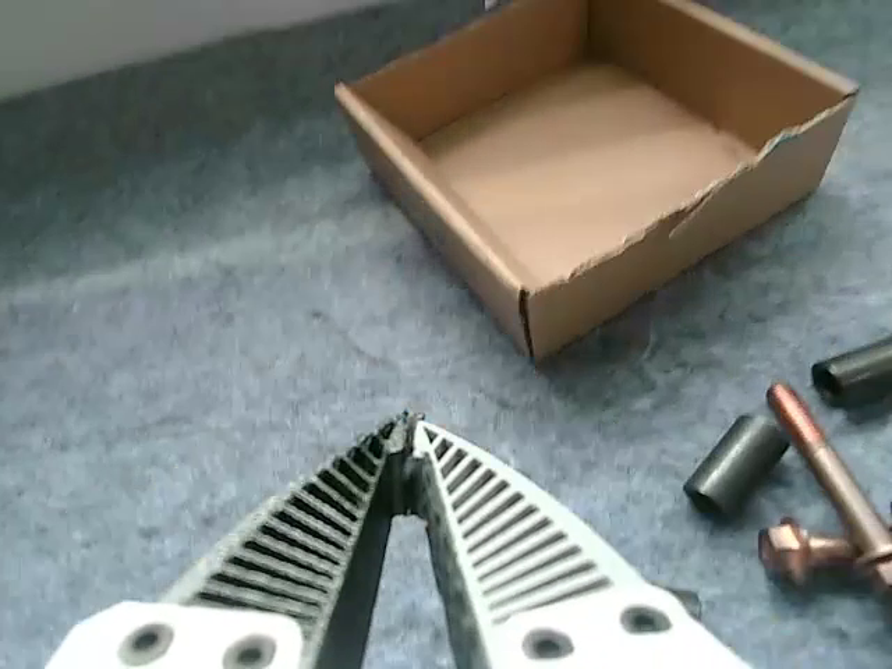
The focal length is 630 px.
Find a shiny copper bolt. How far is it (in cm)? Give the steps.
Position in the image: (790, 551)
Edges: (793, 581), (811, 536)
Size in pixels = sqrt((811 - 793)^2 + (581 - 536)^2) = 48 px
Actual size ≈ 1.5 cm
Depth = focal length * actual size / size in pixels = 630 * 1.5 / 48 = 19.7 cm
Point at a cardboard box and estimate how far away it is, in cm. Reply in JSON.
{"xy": [577, 147], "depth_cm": 31.8}
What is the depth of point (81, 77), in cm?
44.8
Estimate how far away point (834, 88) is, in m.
0.237
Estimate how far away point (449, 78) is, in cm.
31.3
